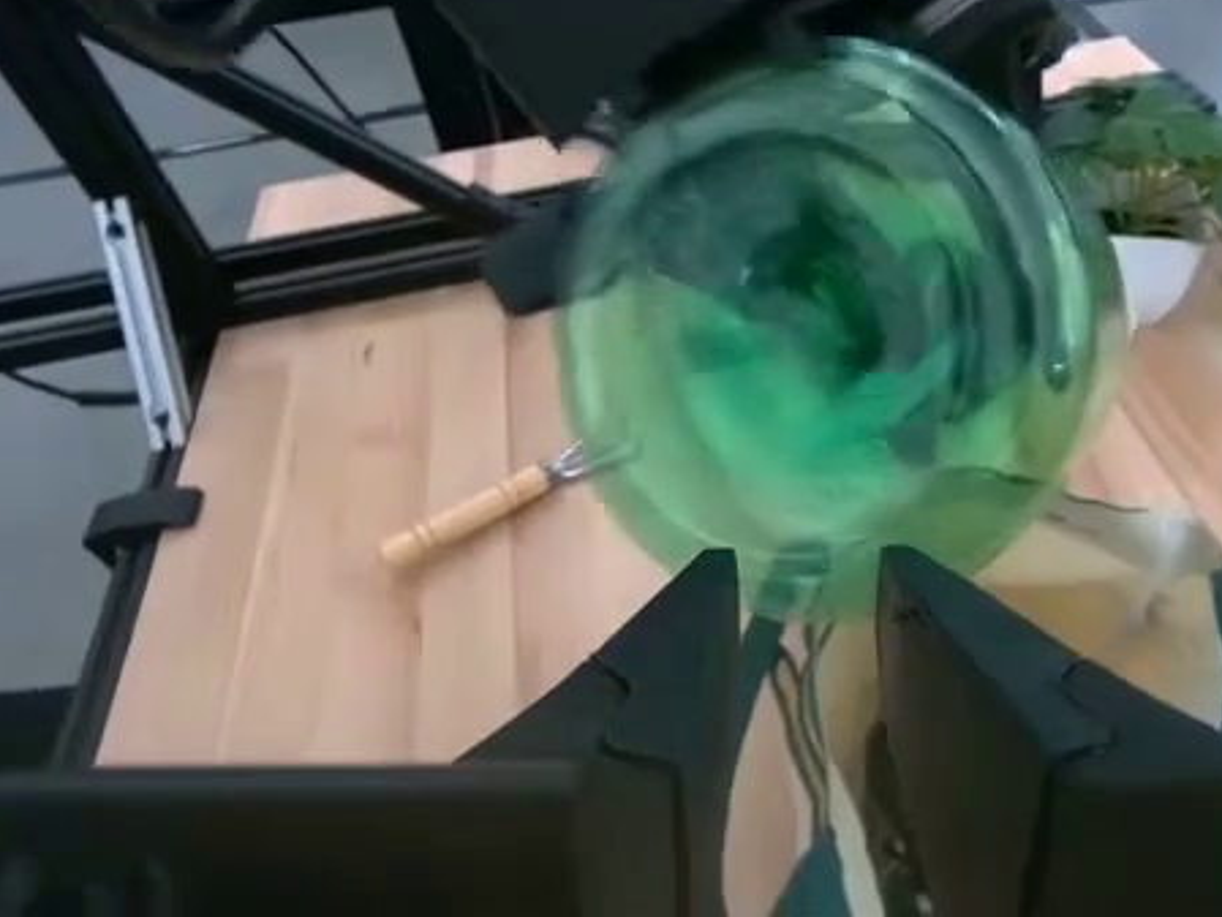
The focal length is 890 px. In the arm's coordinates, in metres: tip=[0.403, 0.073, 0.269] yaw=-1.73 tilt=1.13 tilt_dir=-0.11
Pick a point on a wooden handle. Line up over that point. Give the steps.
Wooden handle: pixel (521, 491)
Where the gripper would land: below the picture
Gap right in the picture ≈ -0.152 m
Gap up in the picture ≈ 0.246 m
Picture right, in the arm's axes = (cos(yaw), sin(yaw)) = (cos(-1.73), sin(-1.73)) = (-0.159, -0.987)
Picture up, in the arm's axes = (-sin(yaw), cos(yaw)) = (0.987, -0.159)
Move = gap right × picture right + gap up × picture up = -0.152 × (-0.159, -0.987) + 0.246 × (0.987, -0.159) = (0.267, 0.111) m
Goal = tip + move = (0.403, 0.073) + (0.267, 0.111) = (0.670, 0.184) m
Length of the move = √(0.267² + 0.111²) = 0.289 m
Lined up before the move (within 0.02 m)? 0.289 ≥ 0.02, so no
